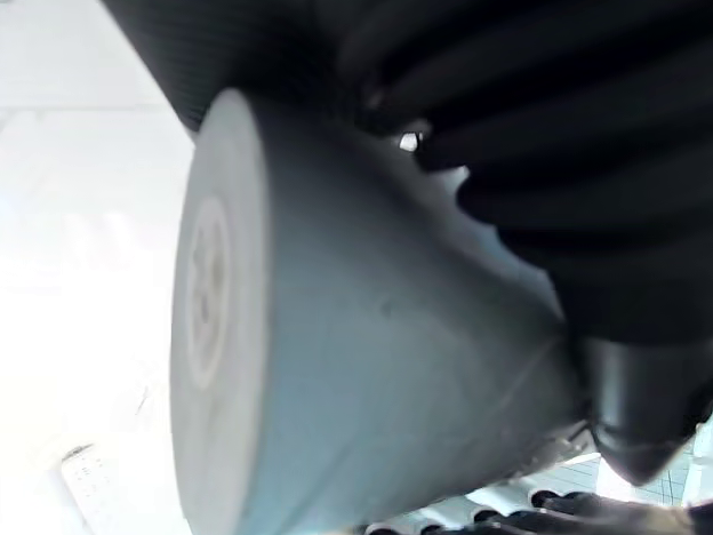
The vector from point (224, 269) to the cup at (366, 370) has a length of 3.1 cm.
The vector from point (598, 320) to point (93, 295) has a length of 75.7 cm.
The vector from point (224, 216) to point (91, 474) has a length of 84.1 cm.
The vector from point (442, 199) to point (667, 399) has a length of 6.1 cm.
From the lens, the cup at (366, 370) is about 5.7 cm away.
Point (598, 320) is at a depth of 6.3 cm.
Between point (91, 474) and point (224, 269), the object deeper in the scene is point (91, 474).
